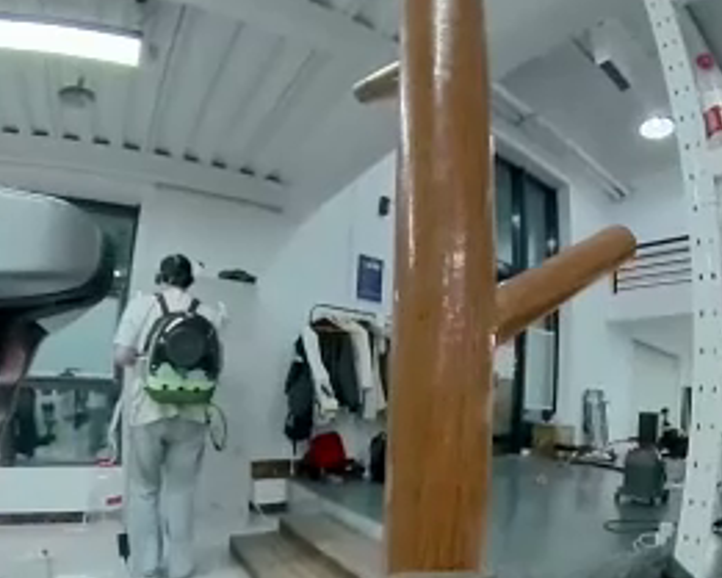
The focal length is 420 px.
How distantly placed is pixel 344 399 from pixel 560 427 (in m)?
3.64

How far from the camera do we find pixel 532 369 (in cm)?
543.3

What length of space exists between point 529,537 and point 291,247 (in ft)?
9.84

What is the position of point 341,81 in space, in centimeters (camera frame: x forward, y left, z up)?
(252.4, 11.6, 125.0)

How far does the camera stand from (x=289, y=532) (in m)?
2.54

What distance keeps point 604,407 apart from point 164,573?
639.2 centimetres

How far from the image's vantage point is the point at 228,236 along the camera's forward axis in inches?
139.82

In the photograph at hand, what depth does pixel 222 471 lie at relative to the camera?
3046 millimetres

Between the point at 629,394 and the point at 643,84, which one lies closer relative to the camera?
the point at 643,84

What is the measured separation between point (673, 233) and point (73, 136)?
7.09 metres

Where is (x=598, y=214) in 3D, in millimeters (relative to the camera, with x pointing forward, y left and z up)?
(6512, -3852, 1379)

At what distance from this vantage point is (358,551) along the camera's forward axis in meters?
2.07

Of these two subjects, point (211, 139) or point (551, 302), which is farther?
point (211, 139)

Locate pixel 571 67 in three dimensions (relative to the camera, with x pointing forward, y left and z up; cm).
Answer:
(448.7, -232.1, 263.4)

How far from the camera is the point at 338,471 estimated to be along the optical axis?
356.6 cm

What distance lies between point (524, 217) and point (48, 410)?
6159 millimetres

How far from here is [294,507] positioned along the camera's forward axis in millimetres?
3187

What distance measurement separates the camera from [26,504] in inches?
98.98

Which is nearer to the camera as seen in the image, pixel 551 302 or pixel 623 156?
pixel 551 302

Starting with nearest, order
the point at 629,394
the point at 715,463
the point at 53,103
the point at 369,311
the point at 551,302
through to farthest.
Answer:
the point at 551,302
the point at 715,463
the point at 53,103
the point at 369,311
the point at 629,394

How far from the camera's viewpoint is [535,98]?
5097 millimetres

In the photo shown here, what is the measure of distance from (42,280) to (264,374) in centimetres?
352.9

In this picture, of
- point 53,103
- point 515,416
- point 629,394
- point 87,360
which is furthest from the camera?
point 629,394
